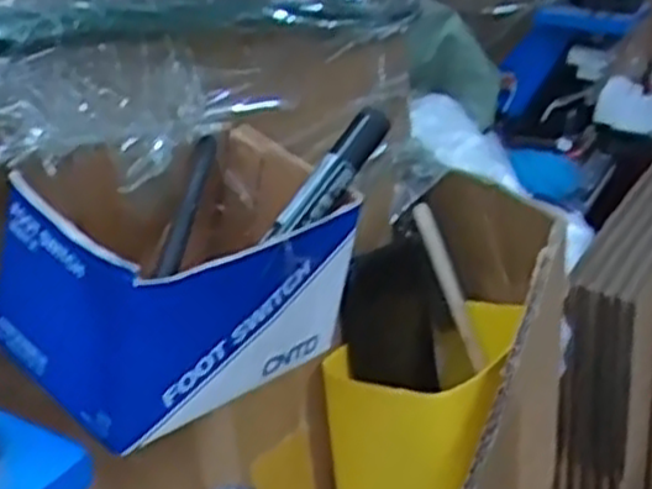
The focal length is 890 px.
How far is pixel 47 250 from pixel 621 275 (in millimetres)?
1158

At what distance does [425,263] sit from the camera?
1.937 ft

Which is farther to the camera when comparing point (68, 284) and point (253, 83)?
point (253, 83)

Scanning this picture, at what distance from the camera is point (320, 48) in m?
0.477

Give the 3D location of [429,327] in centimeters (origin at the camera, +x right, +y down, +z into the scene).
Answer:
(6.8, 5.5, 59.5)

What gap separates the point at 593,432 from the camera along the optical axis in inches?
32.82

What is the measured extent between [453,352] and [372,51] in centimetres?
20.5

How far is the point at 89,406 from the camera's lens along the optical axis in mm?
311

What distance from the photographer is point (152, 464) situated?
42.3cm

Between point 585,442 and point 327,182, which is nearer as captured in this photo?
point 327,182

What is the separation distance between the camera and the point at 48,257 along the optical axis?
11.94 inches

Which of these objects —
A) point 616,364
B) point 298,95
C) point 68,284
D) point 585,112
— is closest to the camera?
point 68,284

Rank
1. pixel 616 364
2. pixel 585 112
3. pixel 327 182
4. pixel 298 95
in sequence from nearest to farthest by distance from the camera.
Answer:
pixel 327 182
pixel 298 95
pixel 616 364
pixel 585 112

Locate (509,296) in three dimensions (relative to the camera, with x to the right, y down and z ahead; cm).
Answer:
(12.5, 3.6, 61.8)

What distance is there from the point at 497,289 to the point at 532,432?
12.3cm

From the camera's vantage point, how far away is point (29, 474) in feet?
0.879

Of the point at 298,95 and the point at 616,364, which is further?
the point at 616,364

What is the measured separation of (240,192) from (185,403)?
0.113m

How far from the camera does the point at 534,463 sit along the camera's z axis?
0.543m

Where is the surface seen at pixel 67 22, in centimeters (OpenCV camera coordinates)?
(-9.6, -8.2, 32.8)

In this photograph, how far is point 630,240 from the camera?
125.5 cm

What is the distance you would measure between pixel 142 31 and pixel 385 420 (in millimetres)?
252

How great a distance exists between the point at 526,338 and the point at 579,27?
0.749 metres
